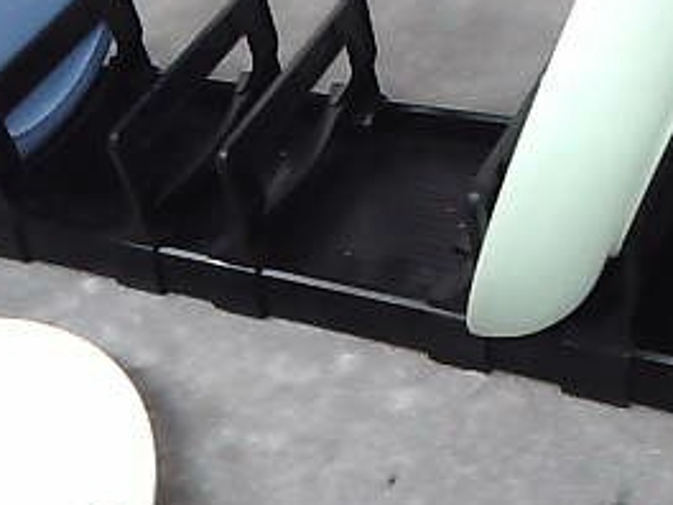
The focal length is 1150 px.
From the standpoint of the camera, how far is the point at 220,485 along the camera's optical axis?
0.384 metres

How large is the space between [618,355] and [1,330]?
22.4 centimetres

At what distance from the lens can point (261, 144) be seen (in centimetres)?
40.3

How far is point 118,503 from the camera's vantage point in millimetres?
370

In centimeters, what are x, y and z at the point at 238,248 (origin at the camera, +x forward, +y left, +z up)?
(42.1, 3.6, 0.1)

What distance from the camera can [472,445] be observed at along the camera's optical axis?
0.371m

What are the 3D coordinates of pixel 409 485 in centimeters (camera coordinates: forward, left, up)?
(36.5, -2.3, -7.4)

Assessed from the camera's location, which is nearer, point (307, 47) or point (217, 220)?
point (307, 47)

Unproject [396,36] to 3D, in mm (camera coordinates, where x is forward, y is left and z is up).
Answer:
(549, -29, 102)

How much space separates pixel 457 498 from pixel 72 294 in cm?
19.5

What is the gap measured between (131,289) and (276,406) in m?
0.097

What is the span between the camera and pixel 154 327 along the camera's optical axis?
44.6cm

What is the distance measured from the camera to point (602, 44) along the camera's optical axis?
0.251 meters

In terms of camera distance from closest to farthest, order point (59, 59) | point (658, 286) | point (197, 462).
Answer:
point (658, 286) < point (197, 462) < point (59, 59)

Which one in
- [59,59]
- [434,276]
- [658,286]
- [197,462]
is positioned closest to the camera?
[658,286]

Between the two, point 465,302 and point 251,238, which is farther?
point 251,238

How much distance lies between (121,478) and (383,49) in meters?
0.254

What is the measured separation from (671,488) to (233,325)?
0.572 feet

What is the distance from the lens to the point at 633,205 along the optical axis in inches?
11.81

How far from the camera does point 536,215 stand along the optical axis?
0.896 ft

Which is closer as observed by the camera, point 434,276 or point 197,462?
point 197,462

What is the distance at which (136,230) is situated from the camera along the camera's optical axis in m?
0.447

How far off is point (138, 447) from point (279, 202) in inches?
4.34
